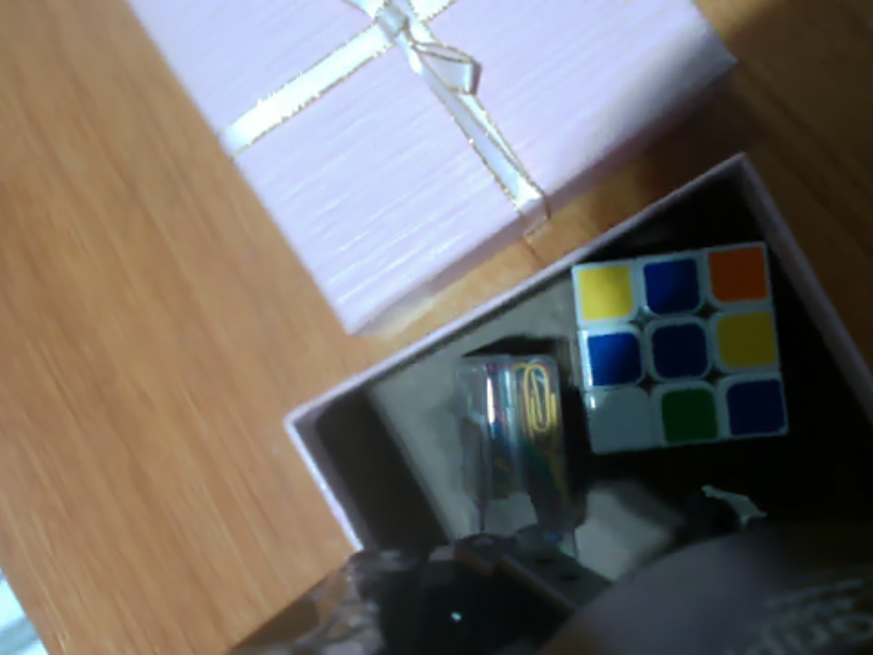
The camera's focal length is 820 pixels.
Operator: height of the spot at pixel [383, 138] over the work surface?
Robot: Its height is 0.035 m.
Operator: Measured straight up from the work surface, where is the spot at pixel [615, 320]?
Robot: It's 0.059 m up.
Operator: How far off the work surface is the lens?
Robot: It's 0.297 m up.
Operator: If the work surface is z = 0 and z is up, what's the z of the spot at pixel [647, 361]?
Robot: It's 0.058 m up.
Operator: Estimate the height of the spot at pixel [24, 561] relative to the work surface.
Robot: It's 0.000 m up.
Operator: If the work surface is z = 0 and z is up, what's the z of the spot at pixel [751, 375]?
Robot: Its height is 0.059 m.
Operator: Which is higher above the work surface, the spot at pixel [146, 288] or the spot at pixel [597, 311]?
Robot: The spot at pixel [597, 311] is higher.
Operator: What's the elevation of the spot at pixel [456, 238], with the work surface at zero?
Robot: It's 0.034 m up.
